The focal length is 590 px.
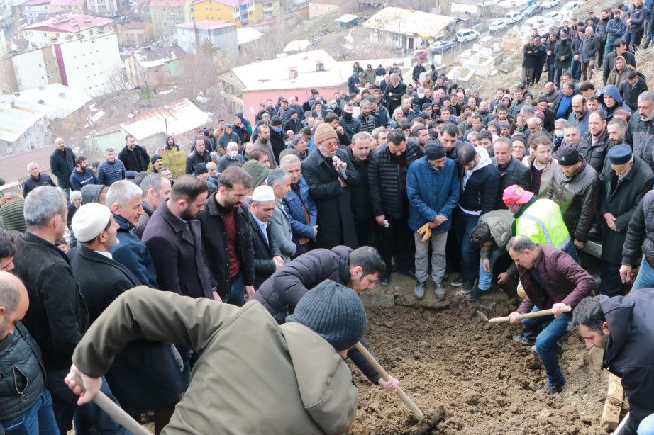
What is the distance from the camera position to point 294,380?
92.0 inches

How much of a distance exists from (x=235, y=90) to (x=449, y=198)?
4215 centimetres

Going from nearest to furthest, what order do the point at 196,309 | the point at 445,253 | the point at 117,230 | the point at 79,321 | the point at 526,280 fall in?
the point at 196,309
the point at 79,321
the point at 117,230
the point at 526,280
the point at 445,253

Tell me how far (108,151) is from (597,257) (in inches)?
348

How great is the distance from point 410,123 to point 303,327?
7.63 metres

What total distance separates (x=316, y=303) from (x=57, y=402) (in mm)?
2353

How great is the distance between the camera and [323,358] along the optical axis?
2377mm

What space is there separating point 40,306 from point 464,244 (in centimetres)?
470

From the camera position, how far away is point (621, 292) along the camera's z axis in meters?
6.14

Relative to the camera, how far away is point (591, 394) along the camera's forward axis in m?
4.96

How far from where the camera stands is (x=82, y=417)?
4.47 m

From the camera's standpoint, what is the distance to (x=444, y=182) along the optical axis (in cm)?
664

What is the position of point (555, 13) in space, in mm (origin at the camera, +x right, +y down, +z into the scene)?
(19548, -17405, 50037)

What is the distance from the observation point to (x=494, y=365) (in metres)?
5.78

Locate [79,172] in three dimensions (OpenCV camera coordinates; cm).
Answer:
(-473, -85, 1163)

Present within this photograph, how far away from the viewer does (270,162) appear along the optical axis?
10.6m

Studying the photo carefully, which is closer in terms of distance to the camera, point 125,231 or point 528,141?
point 125,231

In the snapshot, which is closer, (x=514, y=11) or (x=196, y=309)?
(x=196, y=309)

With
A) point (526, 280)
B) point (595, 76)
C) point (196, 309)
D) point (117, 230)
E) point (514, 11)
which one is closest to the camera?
point (196, 309)

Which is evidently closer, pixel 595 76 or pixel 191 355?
pixel 191 355

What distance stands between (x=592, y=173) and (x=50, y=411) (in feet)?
17.3

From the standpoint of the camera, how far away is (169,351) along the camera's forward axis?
3.78m

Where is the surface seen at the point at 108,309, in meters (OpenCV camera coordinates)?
(-1.03, 0.44, 2.84)
